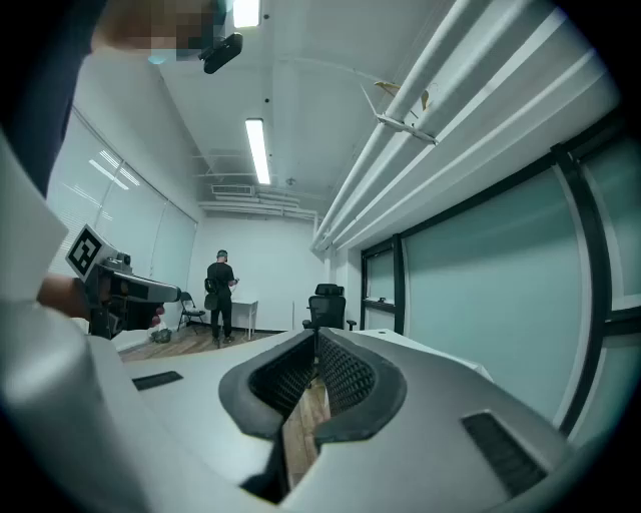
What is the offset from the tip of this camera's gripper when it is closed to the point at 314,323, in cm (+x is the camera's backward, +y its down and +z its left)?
(-183.8, 90.2, 5.8)

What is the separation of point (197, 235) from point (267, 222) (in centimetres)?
171.6

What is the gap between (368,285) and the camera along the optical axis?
2.47 metres

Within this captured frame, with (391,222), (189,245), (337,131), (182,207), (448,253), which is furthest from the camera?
(189,245)

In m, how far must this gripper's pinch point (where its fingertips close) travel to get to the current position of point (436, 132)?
1.14

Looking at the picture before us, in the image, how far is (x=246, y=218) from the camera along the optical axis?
137.61 inches

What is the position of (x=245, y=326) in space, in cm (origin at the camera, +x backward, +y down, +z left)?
(-296.8, 162.4, 163.4)

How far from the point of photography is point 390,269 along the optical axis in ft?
6.38

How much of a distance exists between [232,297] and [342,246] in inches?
103.34

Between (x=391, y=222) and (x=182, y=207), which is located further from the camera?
(x=182, y=207)

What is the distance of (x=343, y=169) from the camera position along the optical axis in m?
2.52

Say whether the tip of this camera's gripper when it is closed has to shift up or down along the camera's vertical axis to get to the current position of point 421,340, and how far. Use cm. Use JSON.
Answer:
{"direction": "down", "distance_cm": 84.3}

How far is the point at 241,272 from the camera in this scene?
126.06 inches

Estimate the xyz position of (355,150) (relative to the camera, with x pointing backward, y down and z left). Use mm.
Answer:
(-2071, -1592, -550)

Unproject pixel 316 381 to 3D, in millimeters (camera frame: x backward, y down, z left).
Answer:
(-1487, 1531, 33)

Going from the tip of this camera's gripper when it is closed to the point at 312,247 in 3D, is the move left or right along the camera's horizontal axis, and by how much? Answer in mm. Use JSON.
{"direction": "left", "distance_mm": 151}

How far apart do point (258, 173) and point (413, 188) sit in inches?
87.35

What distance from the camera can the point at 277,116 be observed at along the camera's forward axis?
165.5 cm

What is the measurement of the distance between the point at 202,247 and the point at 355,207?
3470mm

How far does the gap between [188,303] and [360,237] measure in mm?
3718

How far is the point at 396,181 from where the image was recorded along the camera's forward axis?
46.81 inches

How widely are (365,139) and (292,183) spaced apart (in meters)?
1.44

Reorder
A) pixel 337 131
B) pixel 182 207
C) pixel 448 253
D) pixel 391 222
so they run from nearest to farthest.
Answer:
pixel 448 253
pixel 391 222
pixel 337 131
pixel 182 207

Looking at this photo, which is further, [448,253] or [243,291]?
[243,291]

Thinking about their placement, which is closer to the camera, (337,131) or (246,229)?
(337,131)

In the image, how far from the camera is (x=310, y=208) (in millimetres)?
3552

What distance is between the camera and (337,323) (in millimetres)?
1961
